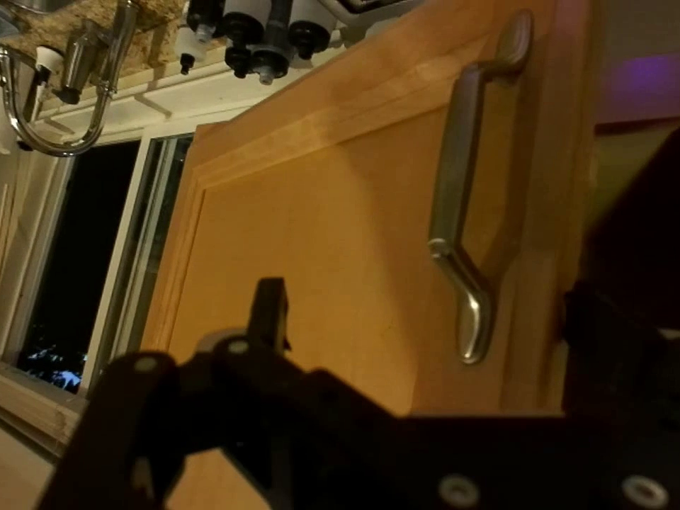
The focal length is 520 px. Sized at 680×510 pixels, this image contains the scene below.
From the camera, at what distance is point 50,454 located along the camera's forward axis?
44.87 inches

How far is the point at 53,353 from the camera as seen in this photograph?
1.45m

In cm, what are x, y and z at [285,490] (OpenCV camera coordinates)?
(-1.0, 4.5, 10.0)

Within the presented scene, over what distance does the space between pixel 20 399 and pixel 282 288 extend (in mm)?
1464

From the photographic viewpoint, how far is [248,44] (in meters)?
0.88

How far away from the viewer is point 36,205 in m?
1.65

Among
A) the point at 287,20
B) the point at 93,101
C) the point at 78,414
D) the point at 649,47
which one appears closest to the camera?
the point at 649,47

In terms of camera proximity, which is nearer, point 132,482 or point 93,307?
point 132,482

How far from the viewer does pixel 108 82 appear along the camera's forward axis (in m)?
1.19

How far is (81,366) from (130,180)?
50.4 centimetres

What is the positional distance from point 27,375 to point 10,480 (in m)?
0.31

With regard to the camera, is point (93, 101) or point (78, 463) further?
point (93, 101)

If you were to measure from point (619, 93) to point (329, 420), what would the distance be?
307mm

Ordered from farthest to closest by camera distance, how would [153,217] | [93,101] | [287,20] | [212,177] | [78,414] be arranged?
[93,101] → [153,217] → [78,414] → [287,20] → [212,177]

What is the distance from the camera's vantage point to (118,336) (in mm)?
1277

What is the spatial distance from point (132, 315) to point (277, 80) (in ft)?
2.21

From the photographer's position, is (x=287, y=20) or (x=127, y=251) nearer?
(x=287, y=20)

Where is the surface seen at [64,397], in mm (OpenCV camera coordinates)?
(-664, 345, 1242)

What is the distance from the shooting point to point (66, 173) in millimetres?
1707

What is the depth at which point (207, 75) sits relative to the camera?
1.12m

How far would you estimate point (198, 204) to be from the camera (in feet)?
1.64

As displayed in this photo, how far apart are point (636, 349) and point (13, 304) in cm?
184.3

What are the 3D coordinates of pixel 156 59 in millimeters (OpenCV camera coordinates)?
(-454, -486, 1283)
